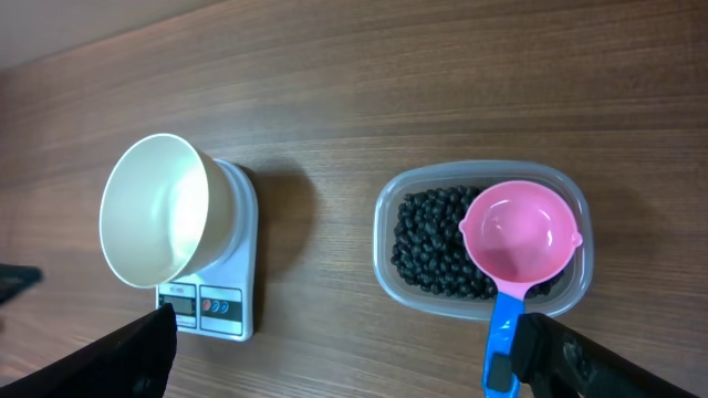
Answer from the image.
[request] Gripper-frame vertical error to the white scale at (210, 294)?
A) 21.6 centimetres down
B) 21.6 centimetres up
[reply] A
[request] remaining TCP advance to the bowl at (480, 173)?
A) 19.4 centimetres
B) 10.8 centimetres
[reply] A
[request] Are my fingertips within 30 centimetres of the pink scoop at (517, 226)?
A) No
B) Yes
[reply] B
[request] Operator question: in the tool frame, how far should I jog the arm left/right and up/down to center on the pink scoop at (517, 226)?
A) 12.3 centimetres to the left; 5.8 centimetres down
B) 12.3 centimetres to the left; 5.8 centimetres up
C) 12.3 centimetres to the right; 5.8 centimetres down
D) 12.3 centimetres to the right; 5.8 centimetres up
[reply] C
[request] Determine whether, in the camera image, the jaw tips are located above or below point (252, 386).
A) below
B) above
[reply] B
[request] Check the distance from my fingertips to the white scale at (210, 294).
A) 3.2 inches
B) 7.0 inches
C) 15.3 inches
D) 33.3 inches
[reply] C
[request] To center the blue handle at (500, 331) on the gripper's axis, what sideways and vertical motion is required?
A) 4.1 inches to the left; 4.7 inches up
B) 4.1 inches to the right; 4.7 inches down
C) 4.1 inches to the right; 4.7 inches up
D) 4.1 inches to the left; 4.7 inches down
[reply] B
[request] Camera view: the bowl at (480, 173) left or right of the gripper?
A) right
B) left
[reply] A
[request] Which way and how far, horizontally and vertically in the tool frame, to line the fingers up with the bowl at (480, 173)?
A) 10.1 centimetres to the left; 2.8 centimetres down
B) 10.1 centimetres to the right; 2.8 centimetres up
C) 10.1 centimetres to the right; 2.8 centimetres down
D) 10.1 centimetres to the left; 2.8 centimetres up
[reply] C
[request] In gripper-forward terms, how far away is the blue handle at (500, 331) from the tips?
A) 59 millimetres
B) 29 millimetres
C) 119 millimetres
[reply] C
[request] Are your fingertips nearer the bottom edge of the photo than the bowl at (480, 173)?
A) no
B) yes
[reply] B
